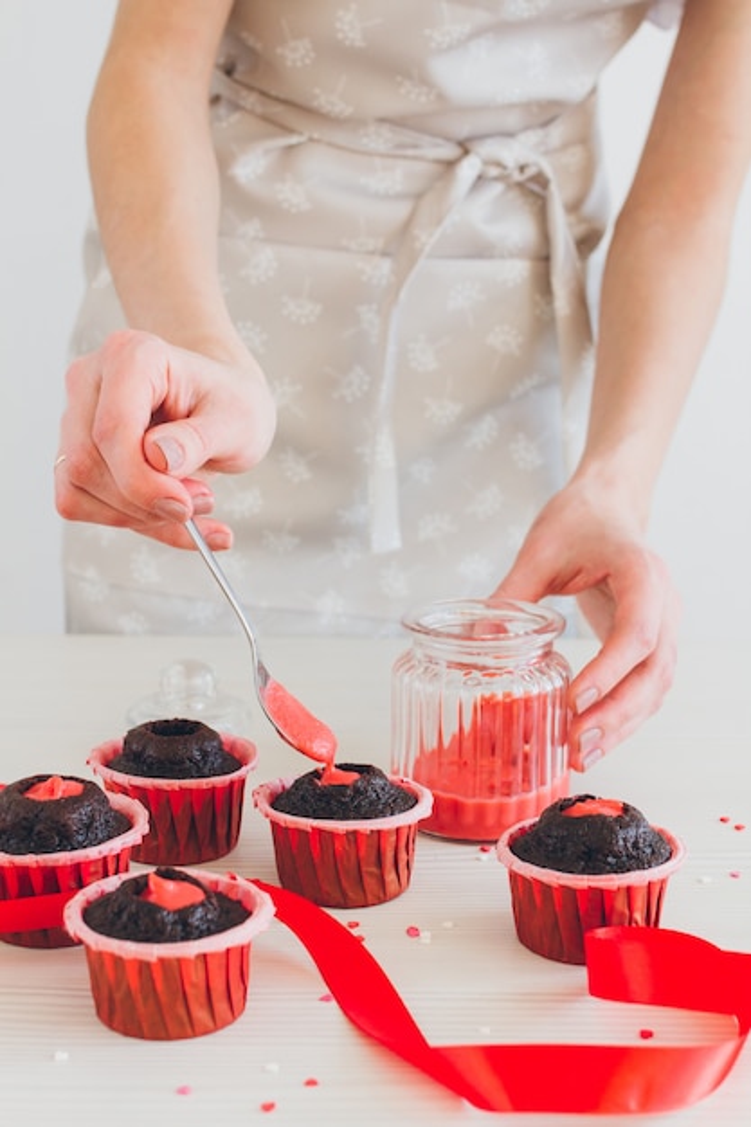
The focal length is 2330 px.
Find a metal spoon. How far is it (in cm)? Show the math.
Position in the image: (265, 683)
Edge pixels: (186, 521), (323, 762)
Apparent size = √((323 − 186)² + (762 − 521)²) = 277 px
Physical size ≈ 11.3 cm
Distance from the camera = focal length × physical size / apparent size = 2330 × 11.3 / 277 = 95.1 cm
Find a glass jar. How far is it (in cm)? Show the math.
Position in the image: (481, 713)
Edge pixels: (481, 602), (483, 839)
Apparent size = √((483 − 481)² + (839 − 602)²) = 237 px
Physical size ≈ 9.8 cm
Distance from the camera = focal length × physical size / apparent size = 2330 × 9.8 / 237 = 96.3 cm
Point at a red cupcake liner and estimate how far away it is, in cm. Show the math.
Position in the image: (171, 969)
Edge pixels: (90, 983), (249, 953)
Apparent size = √((249 − 90)² + (983 − 953)²) = 162 px
Physical size ≈ 5.4 cm
Distance from the camera = focal length × physical size / apparent size = 2330 × 5.4 / 162 = 77.7 cm
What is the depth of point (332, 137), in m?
1.207
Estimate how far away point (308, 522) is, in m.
1.257
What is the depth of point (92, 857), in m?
0.848
